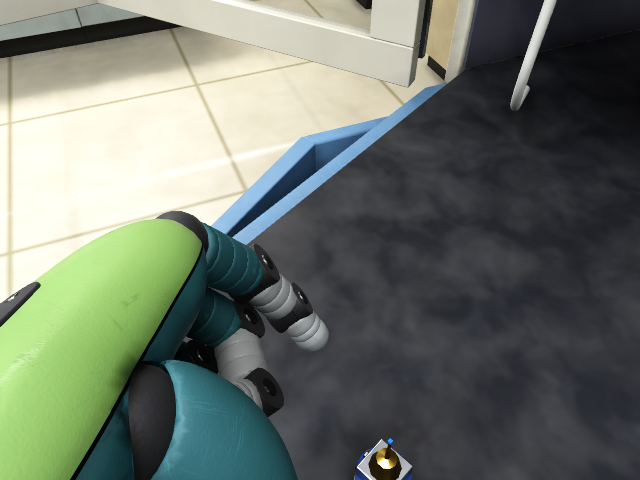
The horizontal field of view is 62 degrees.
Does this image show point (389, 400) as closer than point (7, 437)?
No

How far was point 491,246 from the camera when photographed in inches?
16.33

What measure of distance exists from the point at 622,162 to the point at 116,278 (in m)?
0.503

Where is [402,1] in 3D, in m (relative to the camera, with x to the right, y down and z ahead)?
(0.088, -0.254, 0.565)

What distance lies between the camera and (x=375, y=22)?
23.46 inches

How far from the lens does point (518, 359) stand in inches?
13.61

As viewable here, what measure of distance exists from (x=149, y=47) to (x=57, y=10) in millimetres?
2155

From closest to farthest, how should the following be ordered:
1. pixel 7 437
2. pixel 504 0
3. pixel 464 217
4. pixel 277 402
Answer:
pixel 7 437
pixel 277 402
pixel 464 217
pixel 504 0

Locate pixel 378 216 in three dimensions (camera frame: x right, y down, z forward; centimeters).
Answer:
(4.8, -1.9, 43.9)

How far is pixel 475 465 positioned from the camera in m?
0.299

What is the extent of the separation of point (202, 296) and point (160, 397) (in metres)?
0.035

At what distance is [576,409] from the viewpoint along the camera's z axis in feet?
1.055

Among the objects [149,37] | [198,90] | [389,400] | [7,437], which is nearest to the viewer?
[7,437]

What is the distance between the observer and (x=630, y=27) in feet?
2.176

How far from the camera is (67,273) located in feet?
0.348

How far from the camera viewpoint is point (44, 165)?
2.091 meters

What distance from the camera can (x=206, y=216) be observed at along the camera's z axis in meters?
1.884

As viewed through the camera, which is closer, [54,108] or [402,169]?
[402,169]

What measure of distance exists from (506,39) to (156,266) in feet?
1.945

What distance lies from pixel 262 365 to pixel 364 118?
2.213 m

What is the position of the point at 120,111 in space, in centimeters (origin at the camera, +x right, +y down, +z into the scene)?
(-88.6, -57.1, 235.2)

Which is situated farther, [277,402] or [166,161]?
[166,161]

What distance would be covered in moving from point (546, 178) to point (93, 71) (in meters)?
2.615
